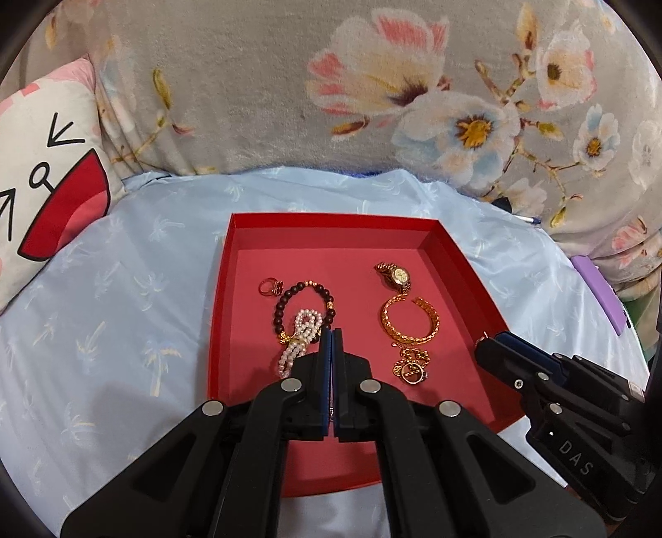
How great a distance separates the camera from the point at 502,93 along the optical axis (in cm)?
24.3

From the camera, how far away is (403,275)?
0.857ft

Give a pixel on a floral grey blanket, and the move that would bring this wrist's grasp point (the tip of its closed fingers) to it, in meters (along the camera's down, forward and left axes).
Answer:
(372, 91), offset (-0.273, 0.149, -0.056)

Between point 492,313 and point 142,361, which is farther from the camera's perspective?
point 492,313

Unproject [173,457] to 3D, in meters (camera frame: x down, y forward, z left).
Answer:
(0.051, 0.044, 0.042)

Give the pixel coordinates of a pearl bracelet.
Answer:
(304, 331)

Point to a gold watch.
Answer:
(395,275)

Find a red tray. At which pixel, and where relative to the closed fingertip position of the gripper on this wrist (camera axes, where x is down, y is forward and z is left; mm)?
(219,298), offset (-13, 45, 83)

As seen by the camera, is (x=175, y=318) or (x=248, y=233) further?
(x=248, y=233)

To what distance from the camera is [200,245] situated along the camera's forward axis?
25.7 centimetres

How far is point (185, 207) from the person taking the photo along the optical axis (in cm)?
28.7

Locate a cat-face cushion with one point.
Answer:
(46, 174)

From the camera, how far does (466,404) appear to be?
181 millimetres

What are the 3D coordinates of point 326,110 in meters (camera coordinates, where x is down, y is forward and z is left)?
(-0.220, 0.305, 0.007)

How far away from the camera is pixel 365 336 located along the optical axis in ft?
0.722

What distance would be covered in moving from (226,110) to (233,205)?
14.6 cm

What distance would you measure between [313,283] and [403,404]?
0.617 ft

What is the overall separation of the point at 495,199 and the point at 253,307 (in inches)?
19.37

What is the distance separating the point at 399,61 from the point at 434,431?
14.39 inches

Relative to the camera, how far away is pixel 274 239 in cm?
26.9

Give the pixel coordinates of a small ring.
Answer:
[269, 286]

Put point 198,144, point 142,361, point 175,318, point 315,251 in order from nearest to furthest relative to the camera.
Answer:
point 142,361
point 175,318
point 315,251
point 198,144

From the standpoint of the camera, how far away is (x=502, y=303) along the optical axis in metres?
0.269
